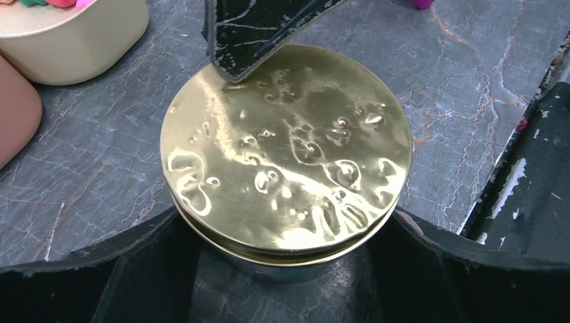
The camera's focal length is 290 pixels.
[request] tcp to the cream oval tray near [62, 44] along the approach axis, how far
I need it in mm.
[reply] 76 mm
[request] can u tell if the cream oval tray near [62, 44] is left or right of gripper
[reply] left
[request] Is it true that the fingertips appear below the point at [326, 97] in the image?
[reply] yes
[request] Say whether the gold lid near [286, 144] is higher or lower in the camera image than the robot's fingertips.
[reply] higher
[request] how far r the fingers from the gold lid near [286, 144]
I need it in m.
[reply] 0.064 m
